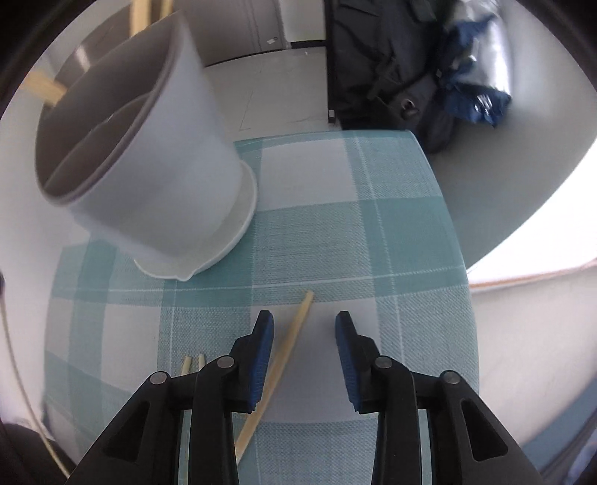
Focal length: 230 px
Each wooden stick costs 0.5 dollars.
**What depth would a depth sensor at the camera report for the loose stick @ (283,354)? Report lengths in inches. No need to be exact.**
5 inches.

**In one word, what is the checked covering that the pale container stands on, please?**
Tablecloth

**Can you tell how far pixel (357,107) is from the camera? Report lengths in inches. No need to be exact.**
10 inches.

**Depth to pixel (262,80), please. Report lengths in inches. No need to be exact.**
44 inches.

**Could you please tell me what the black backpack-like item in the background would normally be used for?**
Carrying belongings

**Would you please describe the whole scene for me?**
A black two-fingered gripper reaches over a checked cloth, with a thin wooden stick lying between its fingers. A pale, round container holding more sticks stands on the left. A dark bag and something shiny in silver and blue are visible in the background.

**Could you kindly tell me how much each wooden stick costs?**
Each wooden stick costs 0.5 dollars.

